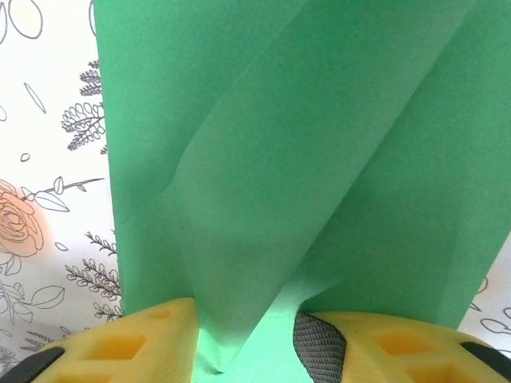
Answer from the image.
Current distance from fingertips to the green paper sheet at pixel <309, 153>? ~5.4 centimetres
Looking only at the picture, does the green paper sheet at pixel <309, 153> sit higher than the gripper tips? yes
